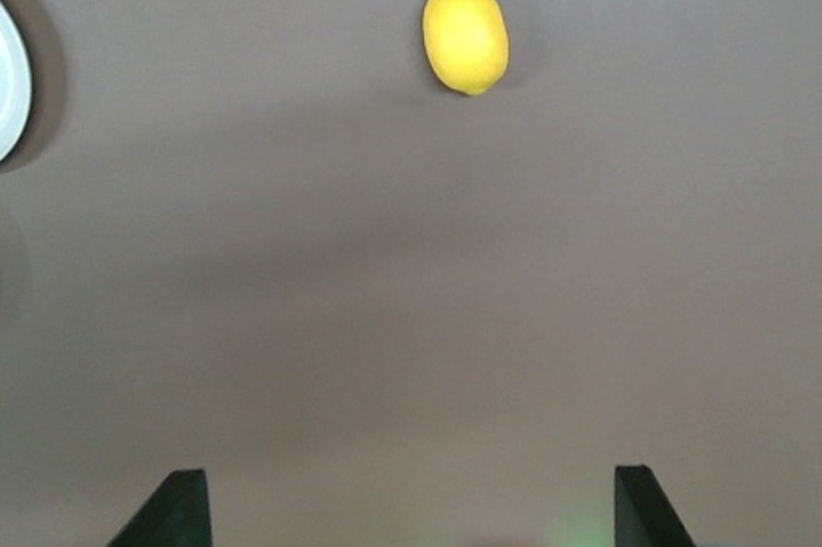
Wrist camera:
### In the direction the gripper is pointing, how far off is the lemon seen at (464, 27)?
13.9 in

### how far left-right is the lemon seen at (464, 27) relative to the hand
0.7 in right

